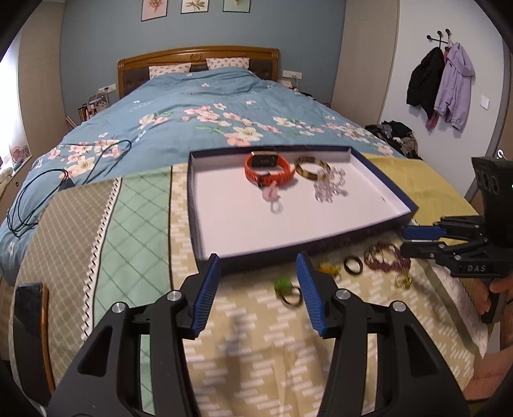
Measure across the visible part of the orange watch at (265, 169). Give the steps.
Actual span: about 7.0 cm
Endpoints: (244, 169), (293, 169)
Span in the image = 293 - 244 = 49 px
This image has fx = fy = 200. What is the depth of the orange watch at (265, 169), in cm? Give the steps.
Depth = focal length * actual span / span in the image = 200 * 7.0 / 49 = 28.6 cm
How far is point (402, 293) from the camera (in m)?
0.155
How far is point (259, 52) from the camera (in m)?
1.674
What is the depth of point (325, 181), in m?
0.264
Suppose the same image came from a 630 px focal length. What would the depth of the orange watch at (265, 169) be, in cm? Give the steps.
Depth = focal length * actual span / span in the image = 630 * 7.0 / 49 = 90.0 cm
